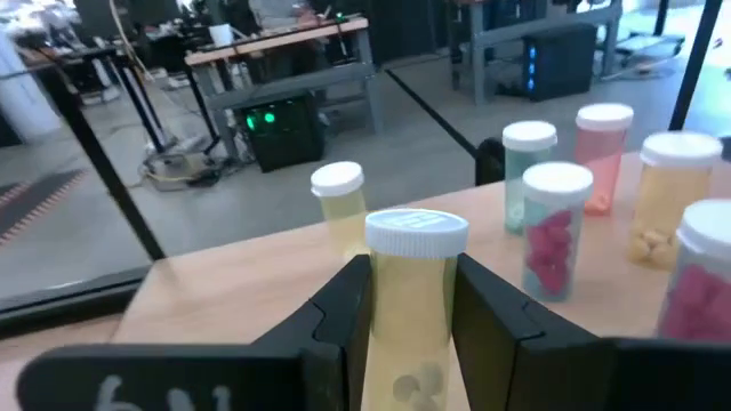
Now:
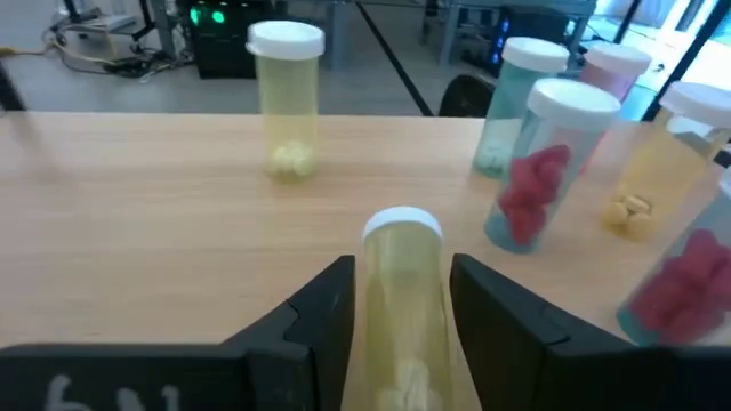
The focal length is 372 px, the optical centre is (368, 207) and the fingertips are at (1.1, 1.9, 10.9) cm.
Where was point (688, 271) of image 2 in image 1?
[686, 300]
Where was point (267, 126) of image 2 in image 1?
[332, 230]
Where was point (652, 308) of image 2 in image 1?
[670, 333]
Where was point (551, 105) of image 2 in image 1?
[538, 192]
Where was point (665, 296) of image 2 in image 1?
[678, 322]
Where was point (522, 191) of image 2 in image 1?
[540, 252]
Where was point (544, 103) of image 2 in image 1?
[532, 190]
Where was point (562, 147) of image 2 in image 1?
[563, 213]
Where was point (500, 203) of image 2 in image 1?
[527, 263]
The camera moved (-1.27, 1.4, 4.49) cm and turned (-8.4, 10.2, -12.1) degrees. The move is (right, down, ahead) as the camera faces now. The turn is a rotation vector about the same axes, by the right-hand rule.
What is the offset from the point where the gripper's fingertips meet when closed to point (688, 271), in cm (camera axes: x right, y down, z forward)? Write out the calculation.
Same point in image 1: (686, 300)
Lens distortion: small
With the camera's turn undone = (686, 300) rotated by (8.4, -10.2, 12.1) degrees = (562, 285)
Shift in x = 562 − 688 = -126 px
Pixels from centre = 562 − 368 = 194 px
Depth = (focal length × move right − pixels from centre × move ahead) ÷ shift = (372 × (-1.27) − 194 × 4.49) ÷ (-126) = (-472.44 − 871.06) ÷ (-126) = -1343.5 ÷ (-126) = 10.7 cm
Right of the camera = (x − centre x) × depth ÷ focal length = (688 − 368) × 10.7 ÷ 372 = 9.2 cm
Down from the camera = (y − centre y) × depth ÷ focal length = (271 − 207) × 10.7 ÷ 372 = 1.8 cm
From the fingertips = (right, down, depth) − fingertips = (9.2, 1.8, 10.7) − (1.1, 1.9, 10.9) = (8.1, -0.1, -0.2) cm
Is that point where the fingertips would close? no
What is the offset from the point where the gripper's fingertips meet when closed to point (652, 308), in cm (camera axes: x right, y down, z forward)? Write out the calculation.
Same point in image 1: (670, 333)
Lens distortion: small
With the camera's turn undone = (670, 333) rotated by (8.4, -10.2, 12.1) degrees = (542, 310)
Shift in x = 542 − 652 = -110 px
Pixels from centre = 542 − 368 = 174 px
Depth = (focal length × move right − pixels from centre × move ahead) ÷ shift = (372 × (-1.27) − 174 × 4.49) ÷ (-110) = (-472.44 − 781.26) ÷ (-110) = -1253.7 ÷ (-110) = 11.4 cm
Right of the camera = (x − centre x) × depth ÷ focal length = (652 − 368) × 11.4 ÷ 372 = 8.7 cm
Down from the camera = (y − centre y) × depth ÷ focal length = (308 − 207) × 11.4 ÷ 372 = 3.1 cm
From the fingertips = (right, down, depth) − fingertips = (8.7, 3.1, 11.4) − (1.1, 1.9, 10.9) = (7.6, 1.2, 0.5) cm
Is that point where the fingertips would close? no
